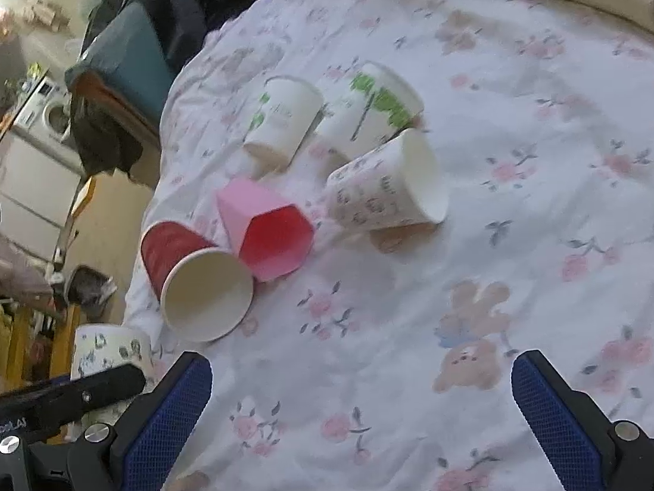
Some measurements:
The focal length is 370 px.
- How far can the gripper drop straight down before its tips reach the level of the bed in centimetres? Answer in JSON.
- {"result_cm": 11.3}
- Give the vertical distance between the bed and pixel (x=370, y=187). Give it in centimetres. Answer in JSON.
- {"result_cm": 5.7}
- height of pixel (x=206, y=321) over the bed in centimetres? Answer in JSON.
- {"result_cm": 2.3}
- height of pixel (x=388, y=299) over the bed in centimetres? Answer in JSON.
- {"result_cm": 0.0}
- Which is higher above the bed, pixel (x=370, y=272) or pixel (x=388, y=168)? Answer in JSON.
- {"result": "pixel (x=388, y=168)"}
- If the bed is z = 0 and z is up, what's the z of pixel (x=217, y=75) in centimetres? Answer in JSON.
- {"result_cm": 4.8}
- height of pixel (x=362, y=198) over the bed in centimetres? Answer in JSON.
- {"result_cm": 5.1}
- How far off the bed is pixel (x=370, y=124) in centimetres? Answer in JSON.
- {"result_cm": 4.7}
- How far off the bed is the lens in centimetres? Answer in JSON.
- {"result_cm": 23.0}
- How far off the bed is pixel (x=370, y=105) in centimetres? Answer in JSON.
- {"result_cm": 5.8}
